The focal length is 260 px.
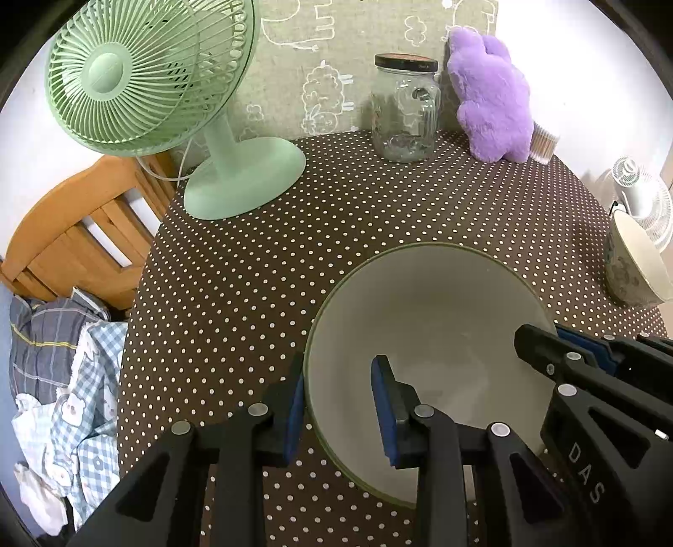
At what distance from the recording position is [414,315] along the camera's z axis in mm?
136

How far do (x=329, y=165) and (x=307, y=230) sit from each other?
0.119m

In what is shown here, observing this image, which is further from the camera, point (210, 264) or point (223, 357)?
point (210, 264)

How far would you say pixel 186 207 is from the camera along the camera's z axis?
28.1cm

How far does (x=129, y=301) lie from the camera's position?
0.588 metres

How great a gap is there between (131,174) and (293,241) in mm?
342

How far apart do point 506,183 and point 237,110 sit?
0.398 m

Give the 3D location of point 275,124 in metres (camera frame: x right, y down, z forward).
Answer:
(-0.099, -0.261, 0.332)

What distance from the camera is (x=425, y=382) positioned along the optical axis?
0.133m

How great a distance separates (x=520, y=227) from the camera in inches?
9.00

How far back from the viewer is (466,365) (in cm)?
13.0

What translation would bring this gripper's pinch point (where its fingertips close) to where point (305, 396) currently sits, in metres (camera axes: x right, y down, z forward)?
(-0.013, 0.006, -0.035)

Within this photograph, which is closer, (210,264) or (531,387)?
(531,387)

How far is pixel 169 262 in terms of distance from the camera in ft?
0.785

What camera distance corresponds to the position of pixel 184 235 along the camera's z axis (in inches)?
10.19

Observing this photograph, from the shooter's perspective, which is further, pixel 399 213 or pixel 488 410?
pixel 399 213

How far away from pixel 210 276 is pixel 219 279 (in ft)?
0.039

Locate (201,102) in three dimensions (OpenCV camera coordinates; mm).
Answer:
(-107, -148, 140)

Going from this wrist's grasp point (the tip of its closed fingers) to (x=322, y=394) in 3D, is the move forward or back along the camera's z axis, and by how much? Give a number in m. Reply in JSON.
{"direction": "back", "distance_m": 0.032}

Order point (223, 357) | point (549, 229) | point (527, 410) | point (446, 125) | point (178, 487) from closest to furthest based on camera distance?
point (178, 487), point (527, 410), point (223, 357), point (549, 229), point (446, 125)

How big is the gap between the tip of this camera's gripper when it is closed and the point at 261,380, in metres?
0.075

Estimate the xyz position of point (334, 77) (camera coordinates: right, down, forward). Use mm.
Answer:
(-7, -311, 279)

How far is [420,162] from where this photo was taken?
0.975ft

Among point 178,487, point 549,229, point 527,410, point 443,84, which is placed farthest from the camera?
point 443,84

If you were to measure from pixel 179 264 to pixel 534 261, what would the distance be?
0.366m

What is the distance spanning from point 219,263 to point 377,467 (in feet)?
0.715

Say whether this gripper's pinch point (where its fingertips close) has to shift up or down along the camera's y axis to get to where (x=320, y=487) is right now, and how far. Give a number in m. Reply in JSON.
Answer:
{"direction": "down", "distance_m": 0.090}
